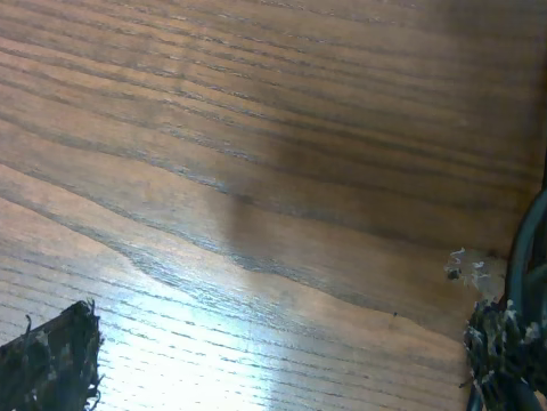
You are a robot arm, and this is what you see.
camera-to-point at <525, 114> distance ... 5.8 inches.
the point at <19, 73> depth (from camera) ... 6.4 inches.
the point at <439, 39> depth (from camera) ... 5.9 inches.
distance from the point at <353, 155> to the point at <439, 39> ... 2.3 inches.
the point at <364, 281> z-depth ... 6.0 inches.
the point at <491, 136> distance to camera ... 5.9 inches.
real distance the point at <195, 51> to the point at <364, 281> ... 4.7 inches.
